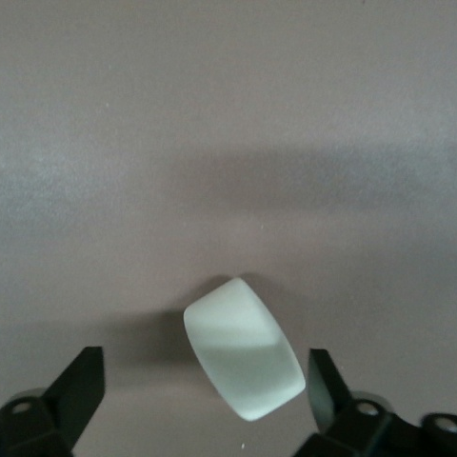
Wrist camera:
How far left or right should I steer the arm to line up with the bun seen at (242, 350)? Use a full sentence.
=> Compared with the fingertips, the bun seen at (242, 350) sits off to the side by 1.6 cm to the right.
